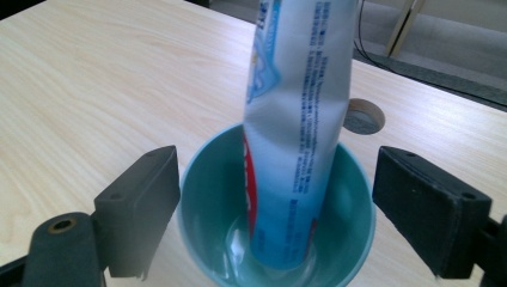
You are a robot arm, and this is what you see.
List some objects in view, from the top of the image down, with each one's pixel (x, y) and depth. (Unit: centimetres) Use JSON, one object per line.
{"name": "white toothpaste tube", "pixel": [298, 90], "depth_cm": 10.9}
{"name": "teal plastic cup", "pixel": [212, 212], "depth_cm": 15.7}

